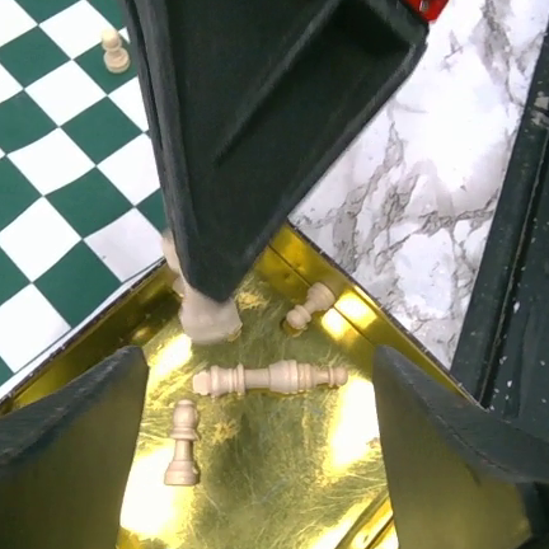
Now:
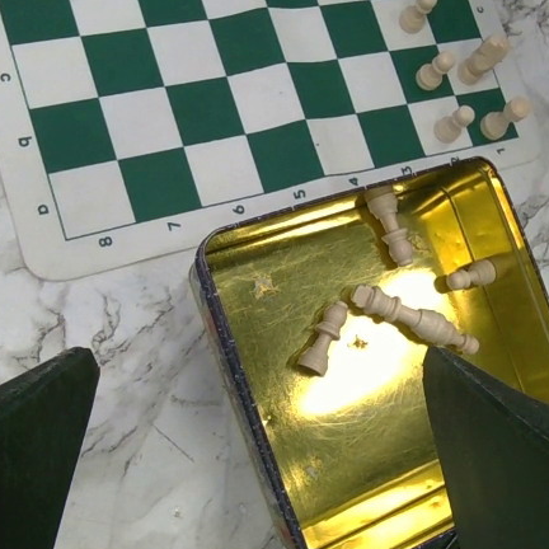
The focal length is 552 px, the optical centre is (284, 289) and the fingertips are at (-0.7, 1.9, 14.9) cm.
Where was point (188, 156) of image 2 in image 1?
out of view
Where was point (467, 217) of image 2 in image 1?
[284, 252]
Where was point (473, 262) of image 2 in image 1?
[307, 289]
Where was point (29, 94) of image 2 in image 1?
out of view
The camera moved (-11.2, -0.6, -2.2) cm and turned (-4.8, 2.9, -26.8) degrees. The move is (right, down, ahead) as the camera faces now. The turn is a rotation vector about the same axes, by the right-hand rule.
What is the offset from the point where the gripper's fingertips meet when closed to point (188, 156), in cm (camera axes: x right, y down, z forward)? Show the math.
Match in image 1: out of view, so can't triangulate
Depth by eye: about 30.8 cm
Right of the camera = (x - centre x) * depth / focal length = (188 - 284) * 30.8 / 552 = -5.4 cm
Down from the camera = (y - centre y) * depth / focal length = (156 - 289) * 30.8 / 552 = -7.4 cm
Offset = (right, down, depth) - fingertips = (-5.4, -7.4, 30.8) - (-0.7, 1.9, 14.9) = (-4.7, -9.3, 15.9) cm
Between the fingers? no
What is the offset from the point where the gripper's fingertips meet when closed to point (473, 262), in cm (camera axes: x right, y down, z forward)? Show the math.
Match in image 1: (307, 289)
Lens distortion: small
Without the rotation = (307, 289) rotated by (4.8, -2.9, 26.8) degrees = (288, 248)
Parallax in x = 288 - 473 = -185 px
Pixels from centre = 288 - 284 = 4 px
Depth = (focal length * move right - pixels from centre * move ahead) / parallax = (552 * (-11.2) - 4 * (-2.2)) / (-185) = (-6182.4 - (-8.8)) / (-185) = -6173.6 / (-185) = 33.4 cm
Right of the camera = (x - centre x) * depth / focal length = (473 - 284) * 33.4 / 552 = 11.4 cm
Down from the camera = (y - centre y) * depth / focal length = (262 - 289) * 33.4 / 552 = -1.6 cm
Offset = (right, down, depth) - fingertips = (11.4, -1.6, 33.4) - (-0.7, 1.9, 14.9) = (12.1, -3.5, 18.5) cm
Between the fingers? no
